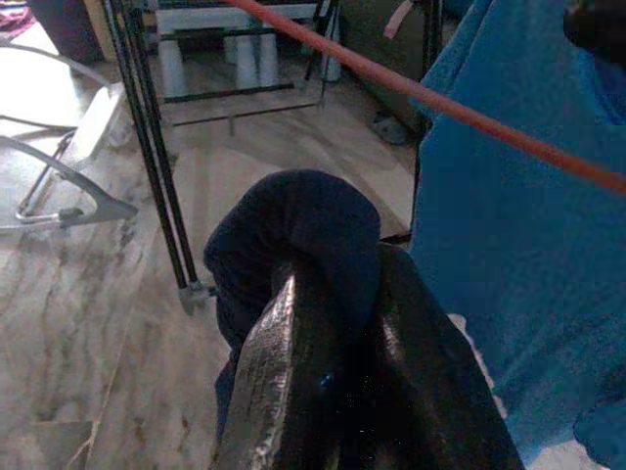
What distance separates the point at <2, 17> from the camera? Answer in centimetres.
Answer:
157.5 cm
When you look at this photo, can you tell me which of the two, the point at <304, 248> or the point at <111, 276>, is positioned farther away from the camera that took it?
Answer:
the point at <111, 276>
Estimate the real-world distance between the point at <72, 204> and the point at <111, 276>. Answer in centimetres.
Answer:
26.2 cm
